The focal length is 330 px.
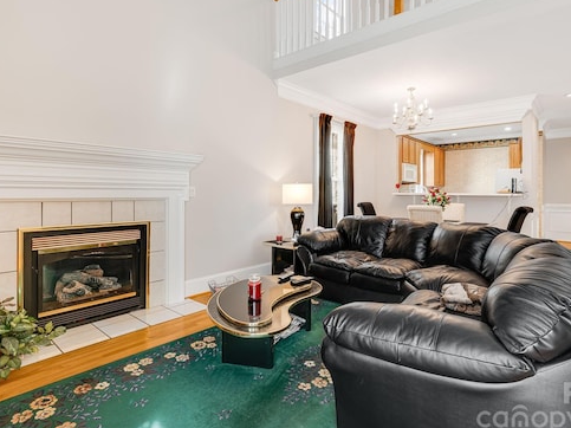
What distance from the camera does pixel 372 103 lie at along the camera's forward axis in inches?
224

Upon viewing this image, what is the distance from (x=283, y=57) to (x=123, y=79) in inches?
84.5

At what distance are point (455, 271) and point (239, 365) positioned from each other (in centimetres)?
201

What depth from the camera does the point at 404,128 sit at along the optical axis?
21.3 feet

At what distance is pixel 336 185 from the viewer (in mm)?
6047

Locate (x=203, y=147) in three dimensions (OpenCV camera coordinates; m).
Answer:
(-0.95, -0.79, 3.93)

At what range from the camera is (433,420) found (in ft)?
3.78

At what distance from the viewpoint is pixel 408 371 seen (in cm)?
118

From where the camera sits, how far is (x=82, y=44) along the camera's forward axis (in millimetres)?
2971

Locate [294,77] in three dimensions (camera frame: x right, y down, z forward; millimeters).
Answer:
(144, -1944, 4606)

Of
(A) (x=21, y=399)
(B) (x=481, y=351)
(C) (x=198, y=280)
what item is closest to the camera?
(B) (x=481, y=351)

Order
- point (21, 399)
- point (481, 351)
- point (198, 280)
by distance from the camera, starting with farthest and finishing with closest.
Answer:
point (198, 280) > point (21, 399) > point (481, 351)

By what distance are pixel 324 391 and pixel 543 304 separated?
1.37m

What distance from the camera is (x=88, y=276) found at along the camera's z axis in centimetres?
325

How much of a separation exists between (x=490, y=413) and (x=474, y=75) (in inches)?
175

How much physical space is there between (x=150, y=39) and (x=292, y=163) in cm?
243

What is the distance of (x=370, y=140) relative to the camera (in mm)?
6787

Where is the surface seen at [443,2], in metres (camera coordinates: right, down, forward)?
(1.53, -2.04, 3.00)

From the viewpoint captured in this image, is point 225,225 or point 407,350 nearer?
point 407,350

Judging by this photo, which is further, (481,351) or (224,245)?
(224,245)

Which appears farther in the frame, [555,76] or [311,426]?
[555,76]

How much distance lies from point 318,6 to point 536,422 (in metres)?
5.50

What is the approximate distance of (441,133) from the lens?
22.0 ft
